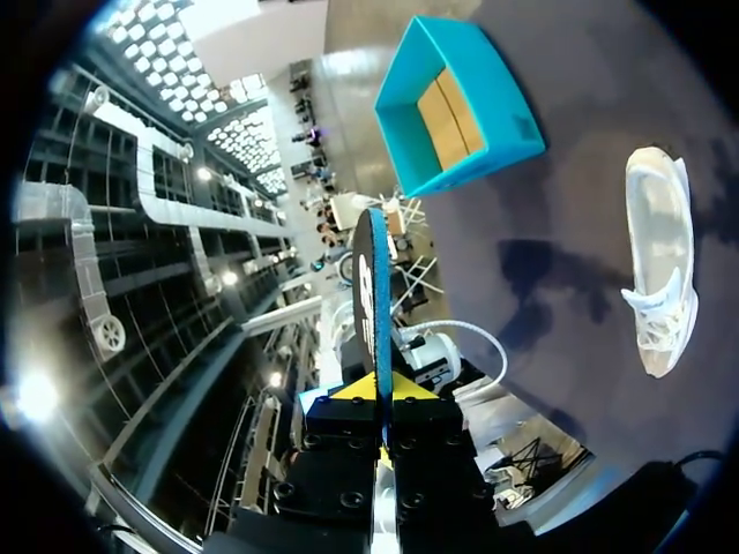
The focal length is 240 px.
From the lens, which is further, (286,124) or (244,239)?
(244,239)

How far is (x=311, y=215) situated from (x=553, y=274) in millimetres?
7947

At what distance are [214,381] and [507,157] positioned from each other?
653.2cm

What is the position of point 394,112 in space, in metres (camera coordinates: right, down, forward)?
(0.023, -0.482, 0.561)

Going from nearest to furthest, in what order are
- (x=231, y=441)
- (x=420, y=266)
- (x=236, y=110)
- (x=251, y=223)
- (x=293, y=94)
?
(x=420, y=266)
(x=231, y=441)
(x=236, y=110)
(x=293, y=94)
(x=251, y=223)

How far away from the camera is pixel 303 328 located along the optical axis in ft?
26.454

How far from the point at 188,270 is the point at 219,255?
144.8 cm

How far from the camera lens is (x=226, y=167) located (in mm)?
6544

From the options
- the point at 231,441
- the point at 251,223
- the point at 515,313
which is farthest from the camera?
the point at 251,223

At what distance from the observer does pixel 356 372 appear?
23.5 cm

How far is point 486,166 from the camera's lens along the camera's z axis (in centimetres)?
37.6

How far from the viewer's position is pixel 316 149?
6.648 m

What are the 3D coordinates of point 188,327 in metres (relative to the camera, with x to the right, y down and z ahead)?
(-4.918, 1.081, 4.527)

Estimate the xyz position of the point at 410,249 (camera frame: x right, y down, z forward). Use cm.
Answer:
(36.0, -50.0, 354.0)

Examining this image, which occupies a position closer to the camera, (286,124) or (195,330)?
(195,330)

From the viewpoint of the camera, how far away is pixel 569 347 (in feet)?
1.256

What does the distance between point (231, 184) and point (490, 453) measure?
379.35 inches

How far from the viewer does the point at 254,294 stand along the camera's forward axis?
7.585m

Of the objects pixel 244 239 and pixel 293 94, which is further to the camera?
pixel 244 239

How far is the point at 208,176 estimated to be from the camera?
555.8cm

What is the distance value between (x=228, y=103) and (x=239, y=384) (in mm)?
8237

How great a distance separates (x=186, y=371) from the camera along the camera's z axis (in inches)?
162.56

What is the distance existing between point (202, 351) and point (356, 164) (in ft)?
19.692
